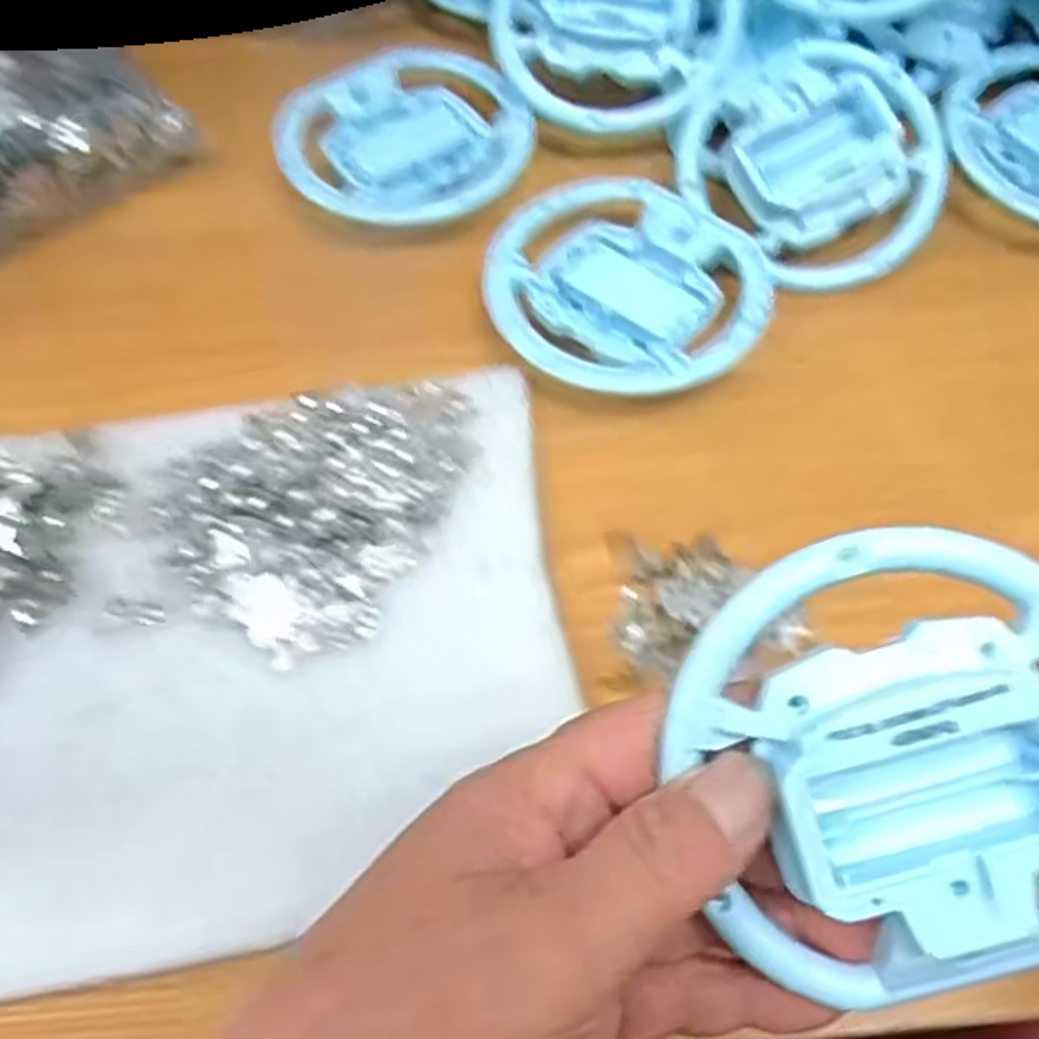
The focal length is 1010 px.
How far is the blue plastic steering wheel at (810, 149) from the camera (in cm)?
39.3
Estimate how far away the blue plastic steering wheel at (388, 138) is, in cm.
43.0
